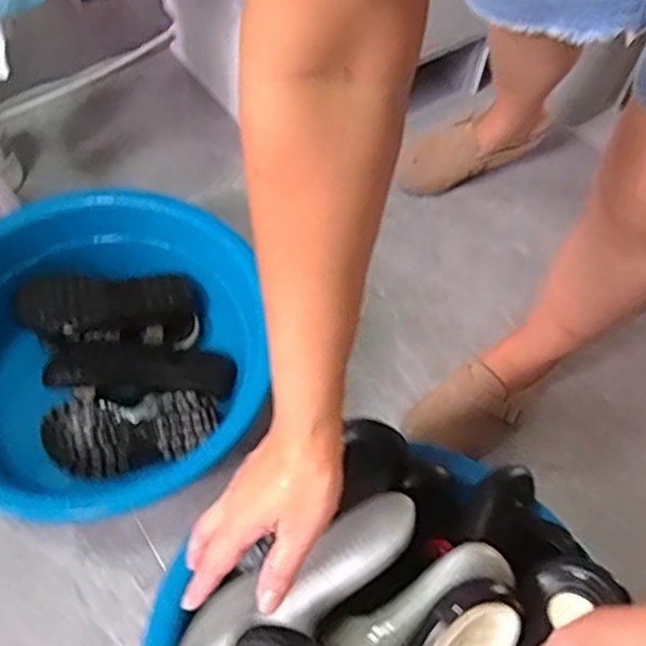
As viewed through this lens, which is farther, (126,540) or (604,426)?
(604,426)

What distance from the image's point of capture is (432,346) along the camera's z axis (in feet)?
3.47

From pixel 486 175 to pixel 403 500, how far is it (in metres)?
0.78

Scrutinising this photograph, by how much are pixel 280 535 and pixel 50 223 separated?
65.8cm

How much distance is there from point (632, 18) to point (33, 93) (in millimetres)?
1009

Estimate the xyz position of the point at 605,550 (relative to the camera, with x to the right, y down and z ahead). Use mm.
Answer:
(342, 279, 900)

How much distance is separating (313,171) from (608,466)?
2.558ft

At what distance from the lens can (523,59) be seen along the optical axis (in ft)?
3.03

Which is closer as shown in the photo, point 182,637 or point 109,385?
point 182,637

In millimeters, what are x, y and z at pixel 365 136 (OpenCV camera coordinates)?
(20, -89, 335)

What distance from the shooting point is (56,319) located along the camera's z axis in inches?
36.39

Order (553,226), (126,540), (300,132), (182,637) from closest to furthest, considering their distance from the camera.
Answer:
(300,132)
(182,637)
(126,540)
(553,226)

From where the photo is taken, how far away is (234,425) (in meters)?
0.79

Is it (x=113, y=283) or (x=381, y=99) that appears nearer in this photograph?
(x=381, y=99)

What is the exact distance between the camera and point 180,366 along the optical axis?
2.948 feet

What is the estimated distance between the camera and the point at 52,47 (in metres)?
1.24

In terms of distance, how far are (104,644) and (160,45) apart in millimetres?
1097

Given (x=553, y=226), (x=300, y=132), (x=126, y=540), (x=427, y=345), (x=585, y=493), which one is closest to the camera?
(x=300, y=132)

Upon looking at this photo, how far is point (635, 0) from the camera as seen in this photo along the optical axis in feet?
2.16

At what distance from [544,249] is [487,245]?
88mm

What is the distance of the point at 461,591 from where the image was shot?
1.830 feet

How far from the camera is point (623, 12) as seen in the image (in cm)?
66.8

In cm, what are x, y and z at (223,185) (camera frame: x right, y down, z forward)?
(-17.8, -24.3, 122.4)
